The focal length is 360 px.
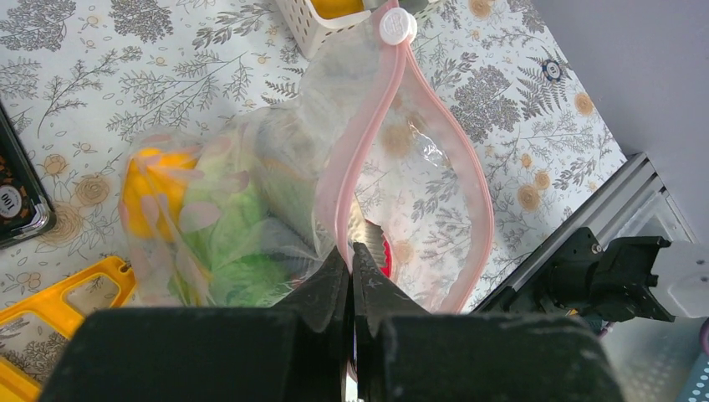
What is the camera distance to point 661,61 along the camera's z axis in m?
0.54

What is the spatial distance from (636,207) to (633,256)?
0.880ft

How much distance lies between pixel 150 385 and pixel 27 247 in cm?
39.9

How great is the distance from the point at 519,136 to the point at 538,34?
0.19m

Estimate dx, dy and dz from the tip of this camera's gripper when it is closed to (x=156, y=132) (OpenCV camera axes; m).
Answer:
(-0.204, -0.093, 0.219)

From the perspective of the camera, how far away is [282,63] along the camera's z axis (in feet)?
1.41

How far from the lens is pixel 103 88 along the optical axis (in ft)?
1.18

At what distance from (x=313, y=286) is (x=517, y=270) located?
1.543ft

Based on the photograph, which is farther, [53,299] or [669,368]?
[669,368]

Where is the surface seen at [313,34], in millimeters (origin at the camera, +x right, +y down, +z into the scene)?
(-47, -183, 385)

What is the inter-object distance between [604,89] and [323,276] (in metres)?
0.71

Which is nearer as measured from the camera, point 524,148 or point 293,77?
point 293,77

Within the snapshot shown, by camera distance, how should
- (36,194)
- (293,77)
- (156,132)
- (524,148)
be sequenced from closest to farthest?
(36,194) → (156,132) → (293,77) → (524,148)

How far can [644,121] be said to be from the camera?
60.2 cm

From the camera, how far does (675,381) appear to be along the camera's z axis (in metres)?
0.55

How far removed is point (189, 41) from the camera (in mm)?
396

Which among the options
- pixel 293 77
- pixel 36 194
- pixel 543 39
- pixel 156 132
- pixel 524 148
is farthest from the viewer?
pixel 543 39

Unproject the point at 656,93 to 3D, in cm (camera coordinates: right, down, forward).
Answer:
(47.9, -17.7, 56.7)

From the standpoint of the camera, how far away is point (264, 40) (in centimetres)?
42.6

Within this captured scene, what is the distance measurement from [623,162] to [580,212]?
5.75 inches

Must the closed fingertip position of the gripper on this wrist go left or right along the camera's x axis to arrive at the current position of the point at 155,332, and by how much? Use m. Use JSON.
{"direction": "left", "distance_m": 0.016}

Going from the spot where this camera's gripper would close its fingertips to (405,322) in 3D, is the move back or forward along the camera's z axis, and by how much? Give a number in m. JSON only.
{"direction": "back", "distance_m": 0.115}

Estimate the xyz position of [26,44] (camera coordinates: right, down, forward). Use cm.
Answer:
(-31.8, -15.4, 34.4)

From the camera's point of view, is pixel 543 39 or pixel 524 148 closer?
pixel 524 148

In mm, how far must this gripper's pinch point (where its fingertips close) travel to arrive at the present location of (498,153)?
432

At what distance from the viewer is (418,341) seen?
3.3 centimetres

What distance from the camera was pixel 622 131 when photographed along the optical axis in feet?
2.06
